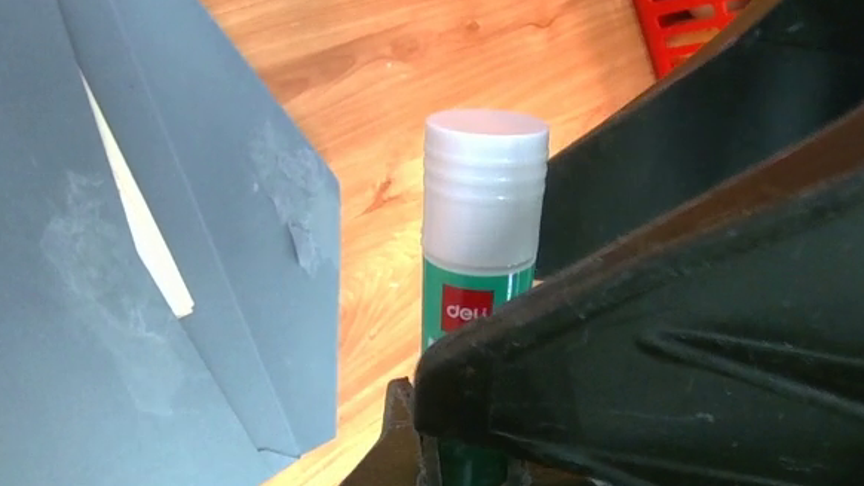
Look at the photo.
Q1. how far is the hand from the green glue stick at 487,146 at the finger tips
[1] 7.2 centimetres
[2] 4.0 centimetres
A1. 1

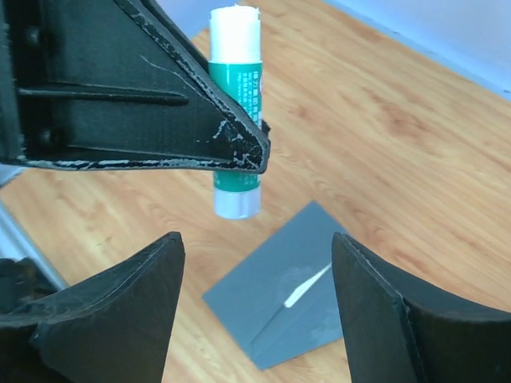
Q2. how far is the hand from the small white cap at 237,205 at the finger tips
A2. 1.7 centimetres

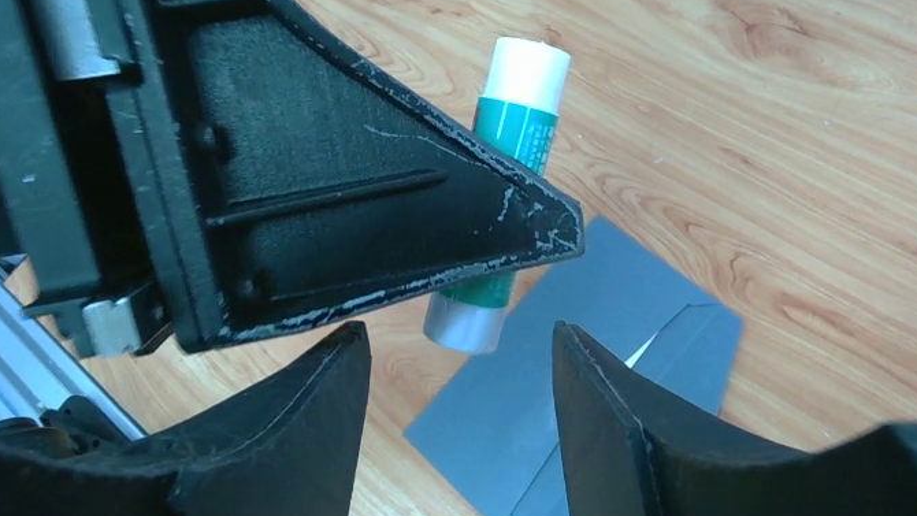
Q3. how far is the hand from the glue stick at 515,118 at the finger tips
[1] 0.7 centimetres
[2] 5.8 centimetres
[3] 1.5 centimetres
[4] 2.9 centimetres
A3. 2

